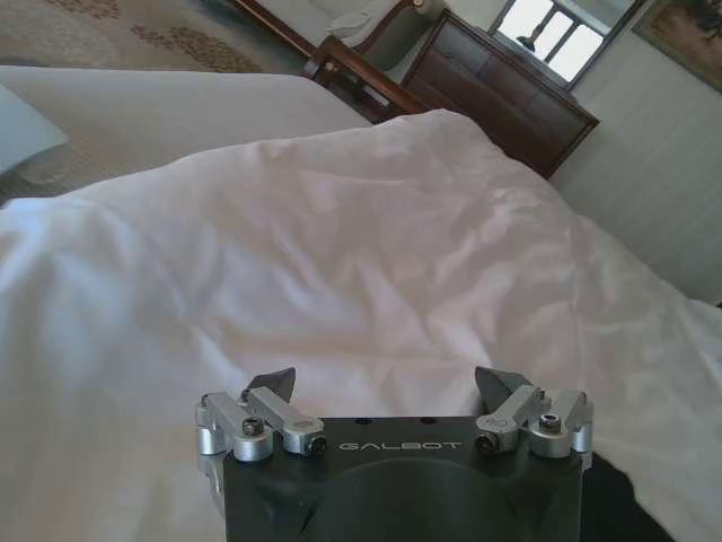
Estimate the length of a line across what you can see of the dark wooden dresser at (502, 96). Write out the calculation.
Actual size ~ 108.5 cm
Edges: (423, 48), (578, 143)
Apparent size = sqrt((578 - 423)**2 + (143 - 48)**2) = 182 px
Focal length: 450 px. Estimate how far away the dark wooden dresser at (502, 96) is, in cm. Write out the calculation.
Distance from the camera = focal length * actual size / apparent size = 450 * 108.5 / 182 = 268.3 cm
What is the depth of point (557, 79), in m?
2.863
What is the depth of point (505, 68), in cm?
258.0
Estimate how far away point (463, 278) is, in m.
0.565
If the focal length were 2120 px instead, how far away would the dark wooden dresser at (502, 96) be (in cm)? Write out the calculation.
Distance from the camera = focal length * actual size / apparent size = 2120 * 108.5 / 182 = 1263.8 cm
